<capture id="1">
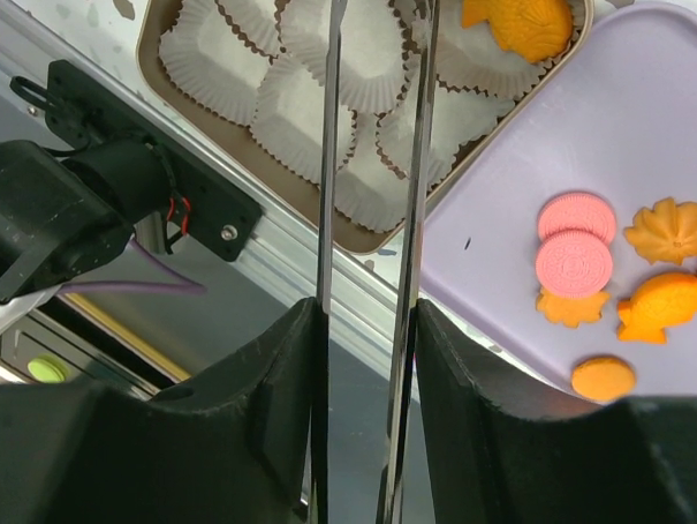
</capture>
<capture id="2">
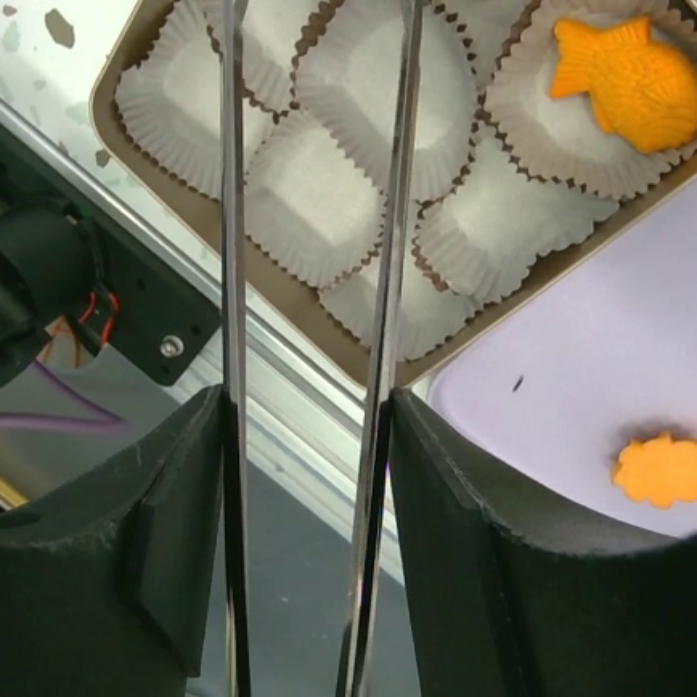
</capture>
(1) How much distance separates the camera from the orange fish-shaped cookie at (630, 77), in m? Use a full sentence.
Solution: Measured from the camera, the orange fish-shaped cookie at (630, 77) is 0.224 m away.
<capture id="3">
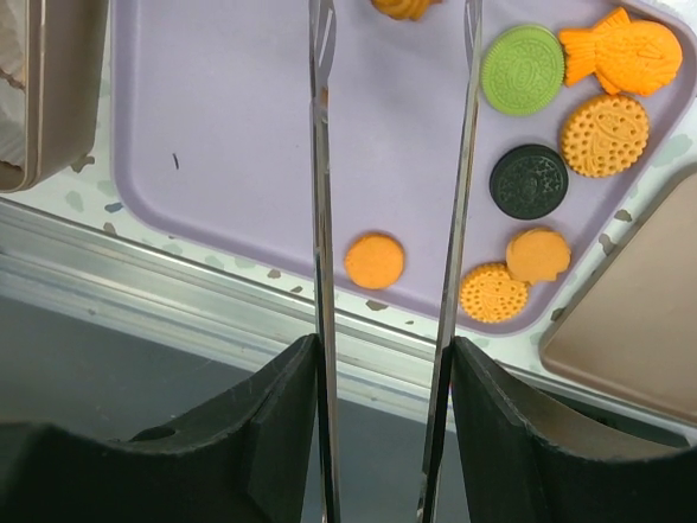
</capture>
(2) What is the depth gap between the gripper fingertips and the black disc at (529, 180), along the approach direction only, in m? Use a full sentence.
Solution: The approach depth from the fingertips to the black disc at (529, 180) is about 0.147 m.
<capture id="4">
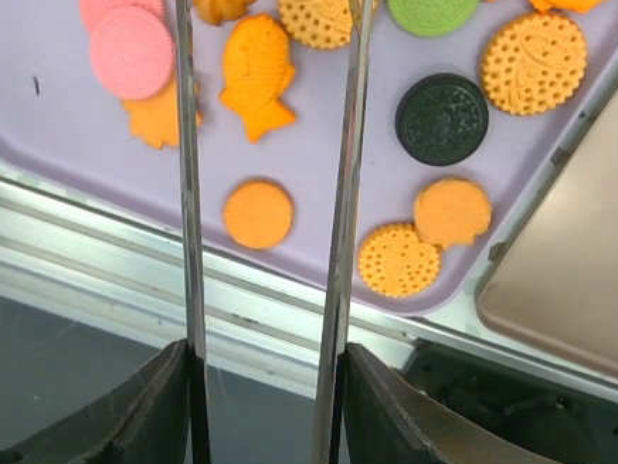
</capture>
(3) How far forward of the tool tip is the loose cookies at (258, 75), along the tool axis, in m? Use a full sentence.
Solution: The fingertips would draw level with the loose cookies at (258, 75) after a forward move of 0.179 m.
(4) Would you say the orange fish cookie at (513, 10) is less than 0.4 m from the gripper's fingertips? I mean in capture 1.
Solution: yes
